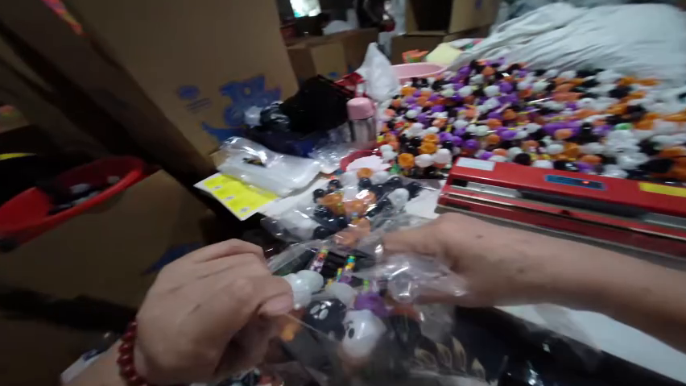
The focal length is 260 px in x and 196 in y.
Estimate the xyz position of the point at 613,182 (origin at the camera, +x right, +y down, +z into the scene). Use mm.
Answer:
(499, -26, 432)

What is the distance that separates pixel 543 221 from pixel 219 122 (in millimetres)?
852

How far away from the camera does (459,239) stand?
158 millimetres

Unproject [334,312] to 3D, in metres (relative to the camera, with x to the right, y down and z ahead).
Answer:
(-0.006, 0.141, 0.237)

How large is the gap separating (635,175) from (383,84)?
2.545ft

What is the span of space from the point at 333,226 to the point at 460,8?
2.393m

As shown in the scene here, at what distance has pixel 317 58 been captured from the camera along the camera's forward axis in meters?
2.163

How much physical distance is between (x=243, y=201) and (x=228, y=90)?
1.335 ft

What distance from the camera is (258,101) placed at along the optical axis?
0.802 meters

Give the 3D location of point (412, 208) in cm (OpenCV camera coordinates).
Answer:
(15.7, 4.4, 56.1)

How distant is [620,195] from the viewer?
0.406m

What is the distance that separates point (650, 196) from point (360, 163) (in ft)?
1.915

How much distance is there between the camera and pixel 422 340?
39.5 centimetres

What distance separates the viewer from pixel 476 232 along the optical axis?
0.524 ft

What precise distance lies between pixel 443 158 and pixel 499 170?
11.6cm

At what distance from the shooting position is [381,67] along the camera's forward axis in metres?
0.860

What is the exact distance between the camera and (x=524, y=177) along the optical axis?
47.0cm

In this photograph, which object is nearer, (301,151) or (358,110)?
(358,110)

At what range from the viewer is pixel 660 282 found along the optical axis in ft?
0.427
